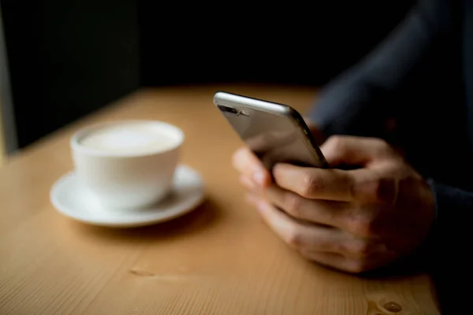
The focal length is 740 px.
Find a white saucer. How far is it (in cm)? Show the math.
Position in the image: (154, 214)
Endpoints: (54, 205), (202, 198)
Span in the image = sqrt((202 - 54)^2 + (205 - 198)^2) = 148 px
Actual span ≈ 14.1 cm
Depth = focal length * actual span / span in the image = 740 * 14.1 / 148 = 70.5 cm
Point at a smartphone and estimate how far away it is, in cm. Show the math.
Position in the image: (270, 131)
Endpoints: (214, 95), (327, 166)
Span in the image = sqrt((327 - 214)^2 + (166 - 95)^2) = 133 px
Actual span ≈ 11.0 cm
Depth = focal length * actual span / span in the image = 740 * 11.0 / 133 = 61.2 cm
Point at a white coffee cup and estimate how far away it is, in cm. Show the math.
Position in the image: (127, 161)
Endpoints: (75, 165), (178, 157)
Span in the image = sqrt((178 - 75)^2 + (165 - 157)^2) = 103 px
Actual span ≈ 9.6 cm
Depth = focal length * actual span / span in the image = 740 * 9.6 / 103 = 69.0 cm
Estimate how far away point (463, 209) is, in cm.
65.6
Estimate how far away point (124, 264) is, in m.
0.63
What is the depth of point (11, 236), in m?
0.67
